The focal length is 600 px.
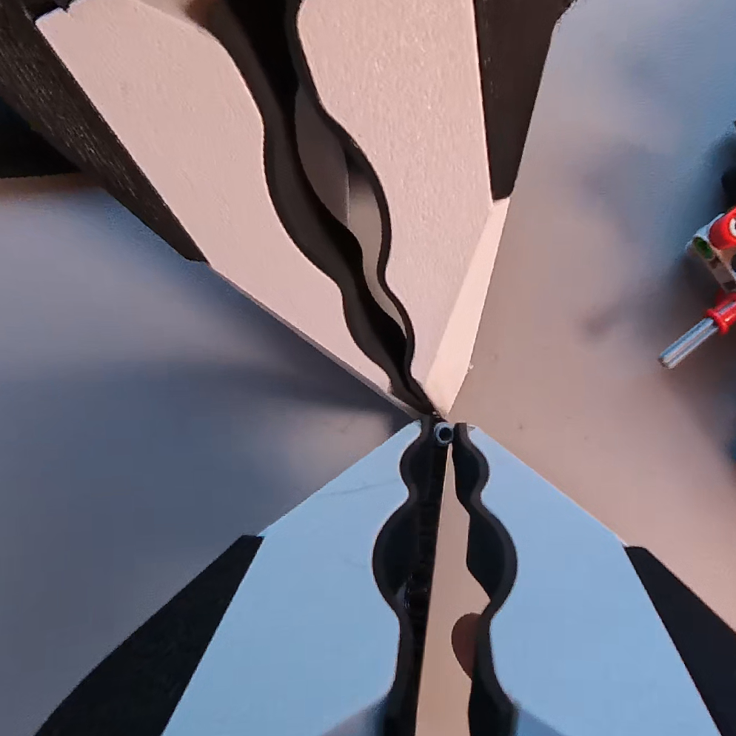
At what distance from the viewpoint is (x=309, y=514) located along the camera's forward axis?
3.95 inches

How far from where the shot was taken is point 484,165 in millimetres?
103

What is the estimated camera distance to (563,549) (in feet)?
0.283

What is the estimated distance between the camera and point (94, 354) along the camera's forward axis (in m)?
0.174

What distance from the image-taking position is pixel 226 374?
170 mm

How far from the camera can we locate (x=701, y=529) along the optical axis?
0.507 ft

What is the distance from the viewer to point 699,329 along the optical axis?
140 mm
